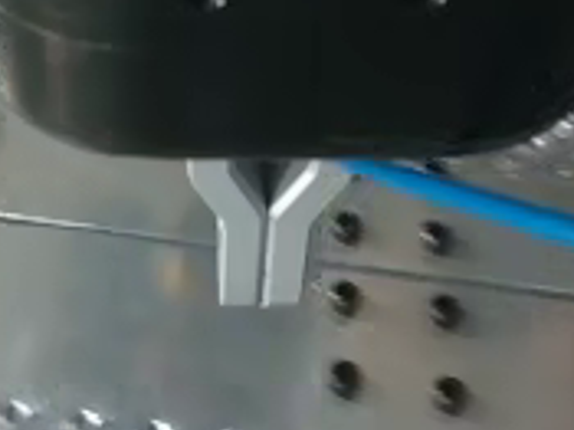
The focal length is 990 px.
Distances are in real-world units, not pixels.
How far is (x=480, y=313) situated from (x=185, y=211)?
3.93 inches

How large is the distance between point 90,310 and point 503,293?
0.429 feet

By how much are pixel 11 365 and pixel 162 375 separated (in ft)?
0.144

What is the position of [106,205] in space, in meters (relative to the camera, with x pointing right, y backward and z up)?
(-0.060, -0.328, 0.003)

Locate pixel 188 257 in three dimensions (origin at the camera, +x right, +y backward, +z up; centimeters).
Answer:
(-3.1, -31.7, -1.4)

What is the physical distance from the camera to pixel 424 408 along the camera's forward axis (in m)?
0.291

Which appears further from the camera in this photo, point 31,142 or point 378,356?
point 31,142

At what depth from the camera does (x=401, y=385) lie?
11.62 inches

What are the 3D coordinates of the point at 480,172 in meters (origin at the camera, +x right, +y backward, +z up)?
(0.068, -0.362, 0.015)

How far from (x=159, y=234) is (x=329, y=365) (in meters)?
0.071

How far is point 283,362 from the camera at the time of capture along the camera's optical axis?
29.5cm

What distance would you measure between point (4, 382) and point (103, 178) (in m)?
0.086

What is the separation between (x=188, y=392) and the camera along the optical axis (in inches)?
11.16

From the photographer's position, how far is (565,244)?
0.342 meters

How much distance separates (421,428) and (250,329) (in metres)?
0.057

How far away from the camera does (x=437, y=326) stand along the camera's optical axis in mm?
312

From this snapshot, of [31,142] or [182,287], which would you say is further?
[31,142]

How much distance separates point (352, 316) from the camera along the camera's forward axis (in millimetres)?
310

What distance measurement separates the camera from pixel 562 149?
0.375 meters

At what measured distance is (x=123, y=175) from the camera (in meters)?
0.338
